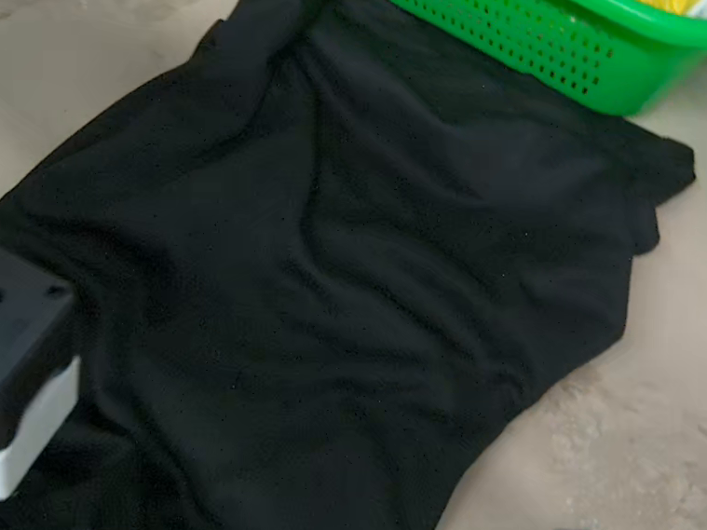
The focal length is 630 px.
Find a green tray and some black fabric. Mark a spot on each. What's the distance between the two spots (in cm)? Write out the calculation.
Green tray: pixel (597, 45), depth ~ 35.8 cm
Black fabric: pixel (343, 227), depth ~ 34.3 cm
Gap in the image plane ~ 17.5 cm
Depth gap = 35.8 - 34.3 = 1.5 cm
Total distance = sqrt(gap in the image plane**2 + depth gap**2) = sqrt(17.5**2 + 1.5**2) = 17.6 cm
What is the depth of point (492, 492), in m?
0.279
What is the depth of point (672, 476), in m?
0.286
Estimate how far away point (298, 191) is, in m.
0.351
